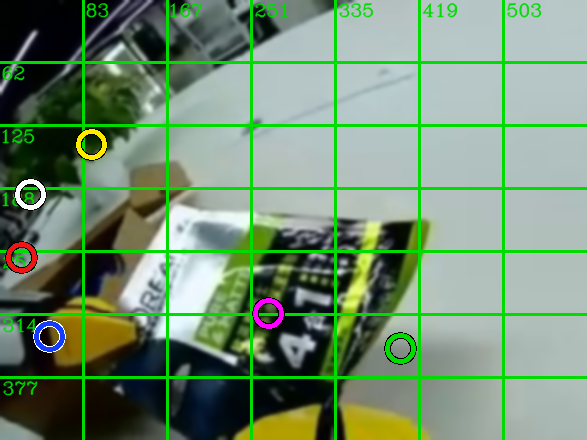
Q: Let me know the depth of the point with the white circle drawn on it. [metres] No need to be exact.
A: 0.67
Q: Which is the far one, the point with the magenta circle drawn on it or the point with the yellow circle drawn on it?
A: point with the yellow circle drawn on it
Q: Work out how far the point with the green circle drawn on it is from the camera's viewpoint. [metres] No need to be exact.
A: 0.20
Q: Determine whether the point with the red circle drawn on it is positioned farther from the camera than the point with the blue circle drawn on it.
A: Yes.
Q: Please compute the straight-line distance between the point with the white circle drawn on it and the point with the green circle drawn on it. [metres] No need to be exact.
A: 0.82
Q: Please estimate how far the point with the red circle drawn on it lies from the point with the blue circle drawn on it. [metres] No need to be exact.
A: 1.30
